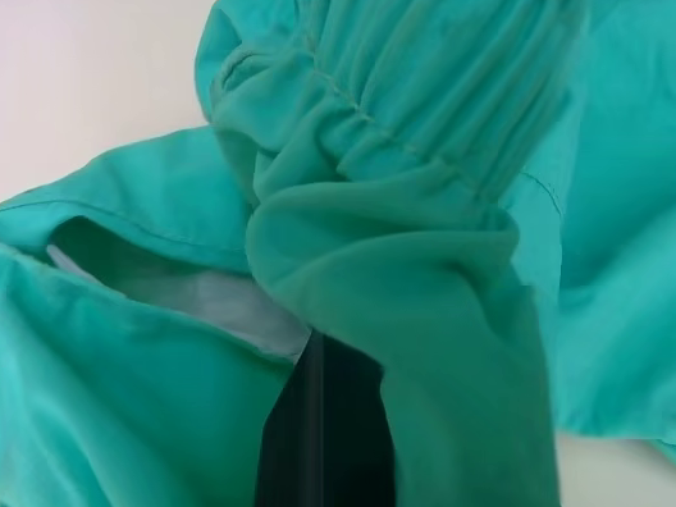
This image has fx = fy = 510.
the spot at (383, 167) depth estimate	2.8 in
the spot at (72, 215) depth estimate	3.9 in
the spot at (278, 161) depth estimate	3.0 in
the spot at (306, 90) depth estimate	3.1 in
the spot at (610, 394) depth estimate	5.3 in
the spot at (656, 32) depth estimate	6.0 in
